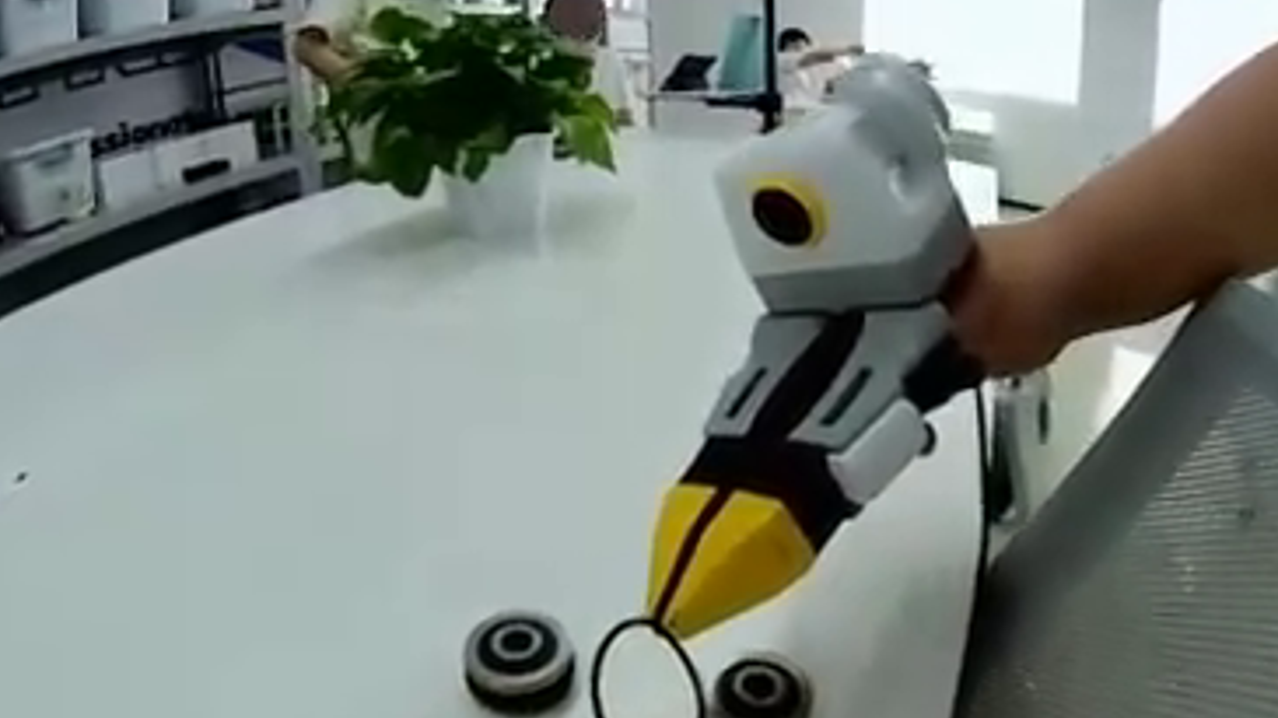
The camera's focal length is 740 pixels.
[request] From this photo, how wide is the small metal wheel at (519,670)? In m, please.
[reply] ~0.043 metres
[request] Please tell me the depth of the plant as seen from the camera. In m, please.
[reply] ~0.779 metres
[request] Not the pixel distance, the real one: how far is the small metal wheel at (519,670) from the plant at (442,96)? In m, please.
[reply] ~0.736 metres
